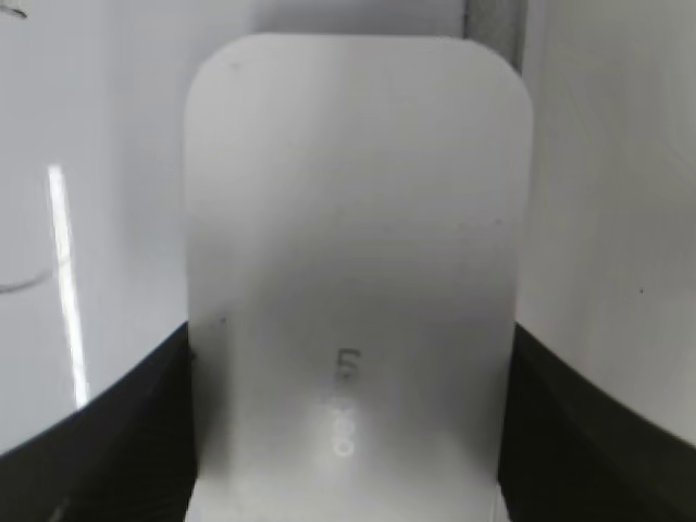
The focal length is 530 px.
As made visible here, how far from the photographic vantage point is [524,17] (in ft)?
0.428

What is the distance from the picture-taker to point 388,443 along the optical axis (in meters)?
0.100

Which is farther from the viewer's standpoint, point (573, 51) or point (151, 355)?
point (573, 51)

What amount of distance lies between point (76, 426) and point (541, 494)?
0.236ft

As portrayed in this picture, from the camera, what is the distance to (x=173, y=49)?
13.7 centimetres

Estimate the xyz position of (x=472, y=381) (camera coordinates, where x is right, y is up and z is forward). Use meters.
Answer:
(0.022, -0.026, 0.098)

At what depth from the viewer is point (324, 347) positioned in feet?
0.319

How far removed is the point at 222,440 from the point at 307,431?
16 millimetres

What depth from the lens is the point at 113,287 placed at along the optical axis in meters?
0.153

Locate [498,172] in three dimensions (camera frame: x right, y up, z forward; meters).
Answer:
(0.025, 0.012, 0.092)

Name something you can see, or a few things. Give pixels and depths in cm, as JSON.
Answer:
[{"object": "eraser", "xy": [353, 240], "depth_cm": 9.4}]

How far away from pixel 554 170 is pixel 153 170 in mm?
106

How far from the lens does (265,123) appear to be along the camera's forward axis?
0.092m

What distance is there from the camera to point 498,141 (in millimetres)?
91

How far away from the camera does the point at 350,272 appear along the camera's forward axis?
0.095 metres

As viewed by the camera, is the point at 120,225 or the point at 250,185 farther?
the point at 120,225

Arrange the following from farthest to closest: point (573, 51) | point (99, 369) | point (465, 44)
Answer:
point (99, 369)
point (573, 51)
point (465, 44)

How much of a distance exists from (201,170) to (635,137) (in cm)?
10.7
